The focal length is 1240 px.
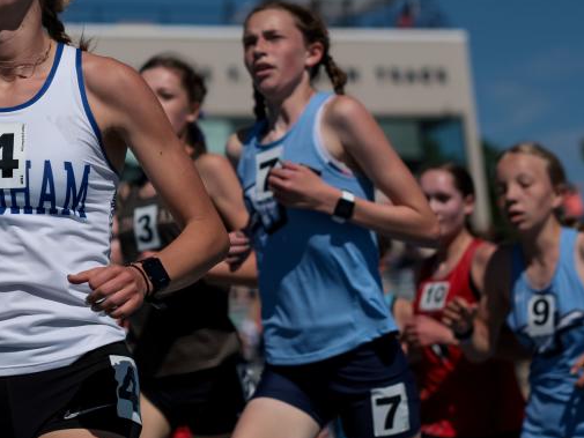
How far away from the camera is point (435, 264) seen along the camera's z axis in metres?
6.50

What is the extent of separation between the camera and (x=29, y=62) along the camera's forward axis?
316cm

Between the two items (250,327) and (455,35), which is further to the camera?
(455,35)

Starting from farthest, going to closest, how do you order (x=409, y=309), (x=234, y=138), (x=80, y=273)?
1. (x=409, y=309)
2. (x=234, y=138)
3. (x=80, y=273)

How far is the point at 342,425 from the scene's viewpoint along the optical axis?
188 inches

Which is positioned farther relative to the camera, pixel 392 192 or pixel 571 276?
pixel 571 276

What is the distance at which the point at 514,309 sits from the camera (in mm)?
5926

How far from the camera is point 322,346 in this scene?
4.76m

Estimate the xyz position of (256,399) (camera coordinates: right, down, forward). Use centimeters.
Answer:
(-14, 69, 475)

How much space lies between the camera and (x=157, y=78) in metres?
5.58

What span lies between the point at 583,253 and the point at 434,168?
994 mm

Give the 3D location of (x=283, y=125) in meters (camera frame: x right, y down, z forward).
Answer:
(-0.03, -0.38, 5.07)

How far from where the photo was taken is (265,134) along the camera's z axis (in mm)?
5155

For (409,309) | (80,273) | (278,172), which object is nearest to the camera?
(80,273)

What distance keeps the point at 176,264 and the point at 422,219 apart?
186 cm

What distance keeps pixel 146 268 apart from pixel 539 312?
318cm

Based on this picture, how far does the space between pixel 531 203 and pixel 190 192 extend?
9.79ft

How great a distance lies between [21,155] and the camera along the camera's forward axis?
299 centimetres

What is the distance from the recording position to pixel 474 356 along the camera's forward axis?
5939 millimetres

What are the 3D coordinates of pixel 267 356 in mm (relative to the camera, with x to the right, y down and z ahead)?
(-97, 541, 4909)

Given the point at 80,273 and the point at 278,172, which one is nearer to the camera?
the point at 80,273

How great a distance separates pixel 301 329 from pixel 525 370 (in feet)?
33.9

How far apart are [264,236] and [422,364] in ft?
5.65
